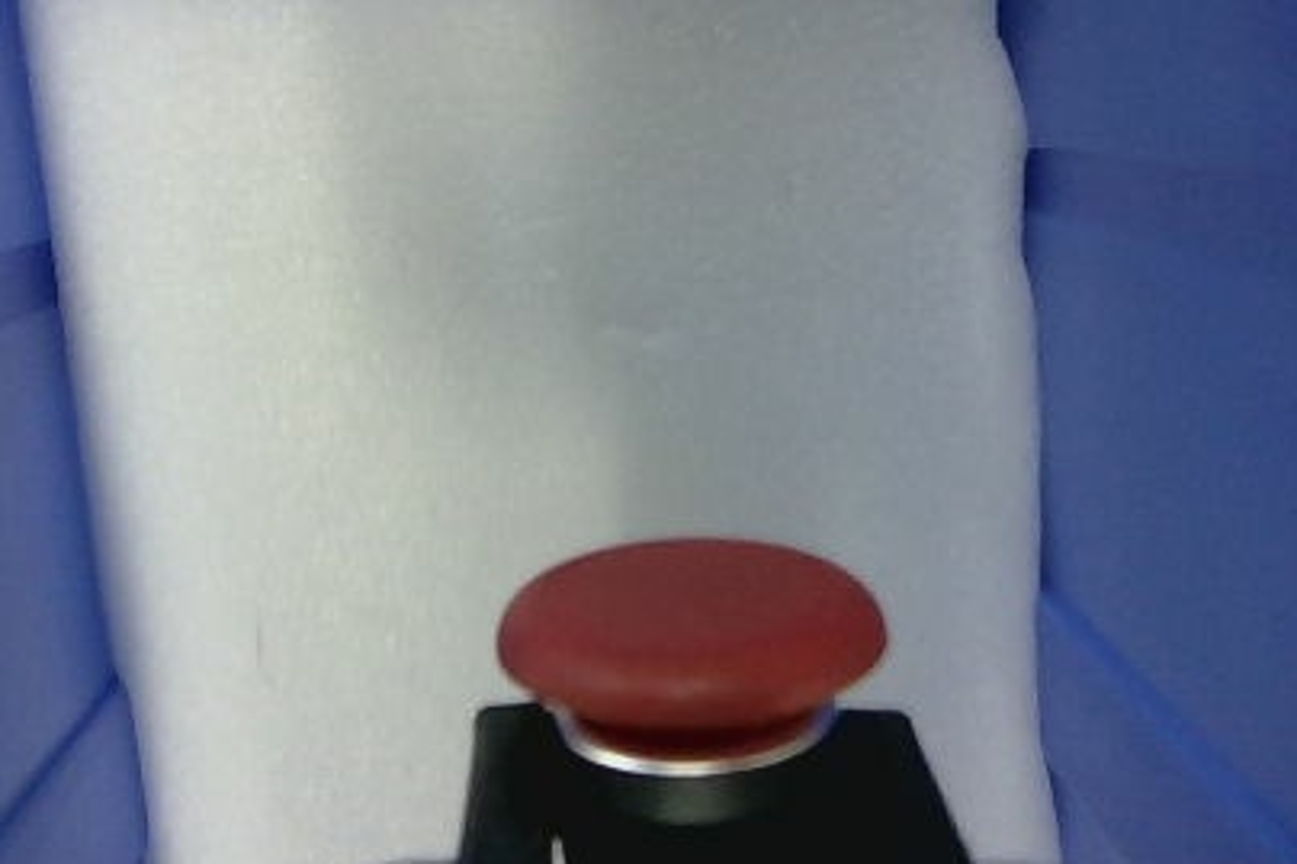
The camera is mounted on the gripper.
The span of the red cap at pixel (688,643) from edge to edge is 3.9 centimetres.
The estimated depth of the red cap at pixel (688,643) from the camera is 14.6 centimetres.
